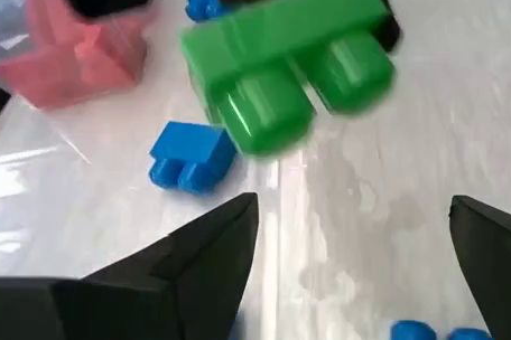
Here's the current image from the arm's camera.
To approach the blue block @ <193, 151> from the side away from the small green studded plastic brick @ <296, 37>, do I come in from the right or left, in the camera view?
Left.
To set a block down between the small green studded plastic brick @ <296, 37> and the blue block @ <193, 151> in the image, which side of the small green studded plastic brick @ <296, 37> should it go on, right or left?
Left.
